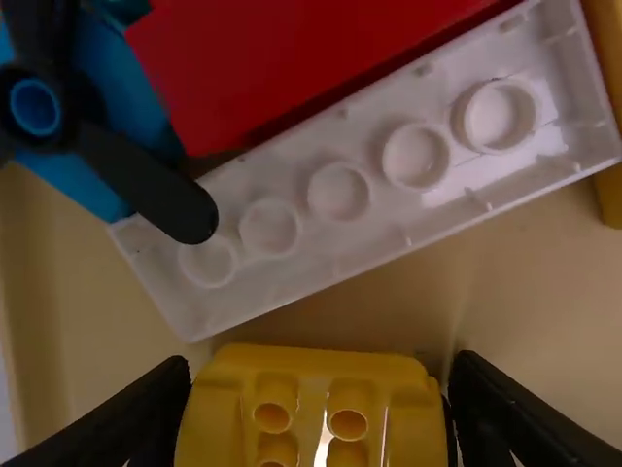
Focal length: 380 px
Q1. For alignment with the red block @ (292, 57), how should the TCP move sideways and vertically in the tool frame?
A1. left by 0.004 m / up by 0.072 m

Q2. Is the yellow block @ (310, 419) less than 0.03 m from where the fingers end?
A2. yep

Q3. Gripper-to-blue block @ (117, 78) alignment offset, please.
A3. left by 0.036 m / up by 0.069 m

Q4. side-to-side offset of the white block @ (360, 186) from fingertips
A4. right by 0.007 m

